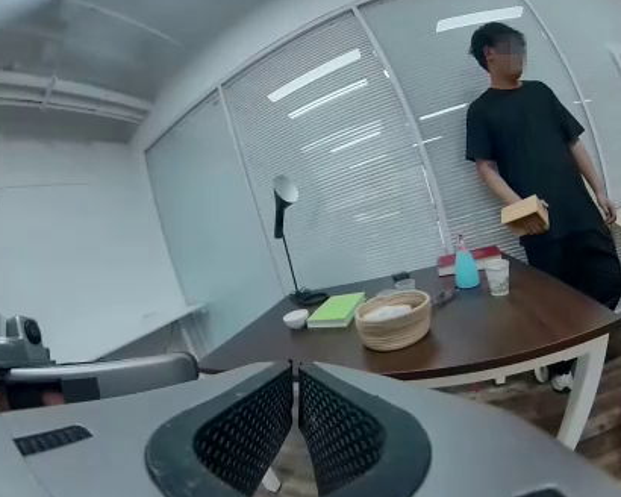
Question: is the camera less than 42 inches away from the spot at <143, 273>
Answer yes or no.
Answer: no

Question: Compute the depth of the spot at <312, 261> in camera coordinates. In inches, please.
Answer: 56.0 inches

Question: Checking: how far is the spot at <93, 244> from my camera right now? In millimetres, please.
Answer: 1370 millimetres

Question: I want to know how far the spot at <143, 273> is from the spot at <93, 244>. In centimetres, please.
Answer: 48.5 centimetres

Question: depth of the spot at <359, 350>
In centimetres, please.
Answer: 56.2 centimetres

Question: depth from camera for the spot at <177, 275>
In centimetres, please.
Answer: 194.0 centimetres

